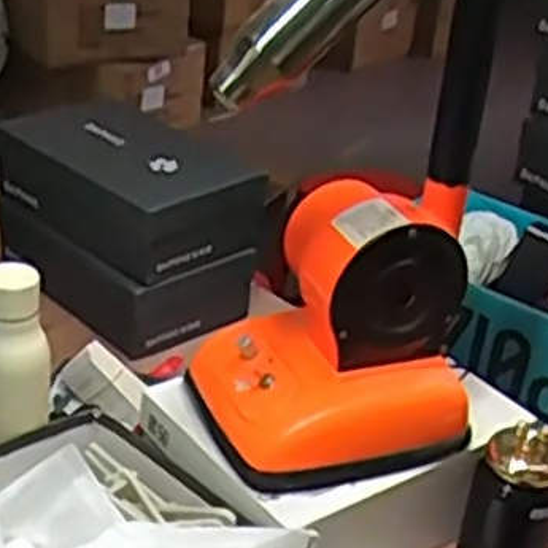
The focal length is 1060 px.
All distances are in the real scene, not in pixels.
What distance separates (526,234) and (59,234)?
21.39 inches

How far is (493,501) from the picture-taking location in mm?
887

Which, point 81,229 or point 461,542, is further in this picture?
point 81,229

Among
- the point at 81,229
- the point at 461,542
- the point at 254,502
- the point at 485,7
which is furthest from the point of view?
the point at 81,229

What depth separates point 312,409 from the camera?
84.8 centimetres

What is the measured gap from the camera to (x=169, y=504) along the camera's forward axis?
2.920ft

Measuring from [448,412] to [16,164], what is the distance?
613 millimetres

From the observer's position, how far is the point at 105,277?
1.17 meters

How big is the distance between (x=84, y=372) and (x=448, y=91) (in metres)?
0.46

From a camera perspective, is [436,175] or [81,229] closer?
[436,175]

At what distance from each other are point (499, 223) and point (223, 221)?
0.33m

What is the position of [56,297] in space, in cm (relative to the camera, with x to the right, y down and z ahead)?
(-26.1, 2.9, 126.4)

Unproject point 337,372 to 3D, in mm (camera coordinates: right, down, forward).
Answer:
(52, 82, 873)

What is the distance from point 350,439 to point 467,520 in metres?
0.17

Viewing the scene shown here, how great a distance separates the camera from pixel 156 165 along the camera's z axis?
3.896 feet

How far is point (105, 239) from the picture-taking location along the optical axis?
45.54 inches

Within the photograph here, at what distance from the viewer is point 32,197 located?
1247 millimetres

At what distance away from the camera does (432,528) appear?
3.106ft

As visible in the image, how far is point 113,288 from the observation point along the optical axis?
116.8 cm

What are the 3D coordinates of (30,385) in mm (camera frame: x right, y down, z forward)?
(-210, 96, 907)

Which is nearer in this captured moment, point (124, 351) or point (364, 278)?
point (364, 278)

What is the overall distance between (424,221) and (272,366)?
17.3 cm

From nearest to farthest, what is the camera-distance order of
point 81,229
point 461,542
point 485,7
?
point 485,7 < point 461,542 < point 81,229
